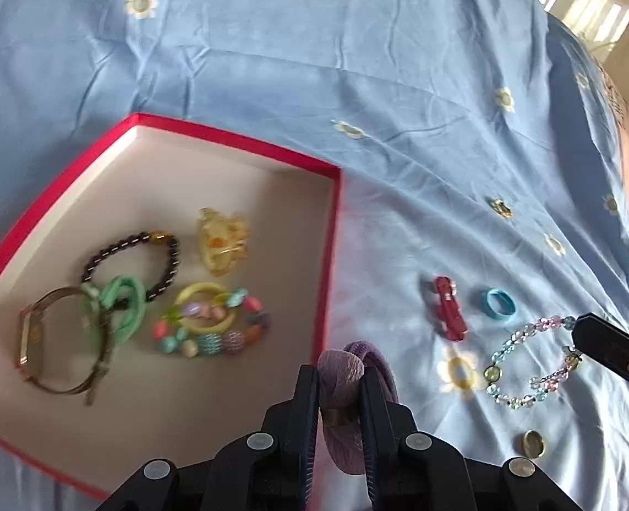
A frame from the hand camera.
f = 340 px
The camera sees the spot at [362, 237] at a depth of 283 mm.
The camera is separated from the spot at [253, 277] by 223 mm.
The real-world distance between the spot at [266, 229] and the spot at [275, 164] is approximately 78 mm.
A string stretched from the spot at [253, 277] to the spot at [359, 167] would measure 182 mm.
